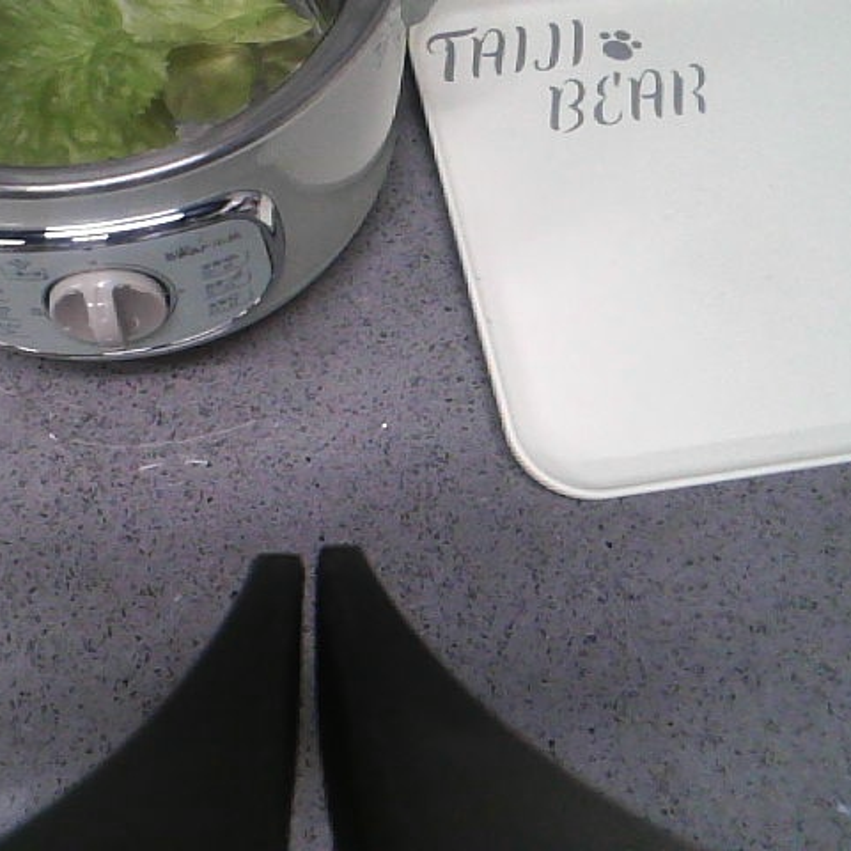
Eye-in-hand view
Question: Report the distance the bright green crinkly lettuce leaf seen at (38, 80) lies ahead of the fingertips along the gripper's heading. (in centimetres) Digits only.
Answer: 26.7

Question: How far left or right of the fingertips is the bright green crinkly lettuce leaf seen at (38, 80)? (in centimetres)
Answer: left by 10.0

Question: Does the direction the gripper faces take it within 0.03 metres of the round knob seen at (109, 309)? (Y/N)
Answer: N.

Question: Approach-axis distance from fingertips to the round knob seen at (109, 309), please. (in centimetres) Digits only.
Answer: 16.9

